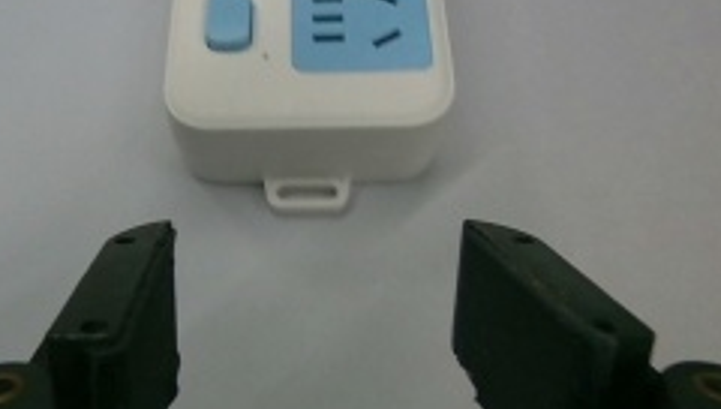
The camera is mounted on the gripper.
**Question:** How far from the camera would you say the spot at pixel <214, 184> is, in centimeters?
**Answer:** Its depth is about 18.0 centimeters.

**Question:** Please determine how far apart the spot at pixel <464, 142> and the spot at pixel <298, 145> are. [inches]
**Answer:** About 2.1 inches apart.

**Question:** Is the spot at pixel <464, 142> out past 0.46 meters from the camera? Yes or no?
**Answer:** No

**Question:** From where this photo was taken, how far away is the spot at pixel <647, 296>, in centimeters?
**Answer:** It's 17.6 centimeters away.

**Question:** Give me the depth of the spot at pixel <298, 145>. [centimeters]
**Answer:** Estimated at 16.2 centimeters.

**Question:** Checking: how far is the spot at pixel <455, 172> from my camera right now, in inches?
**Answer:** About 7.4 inches.

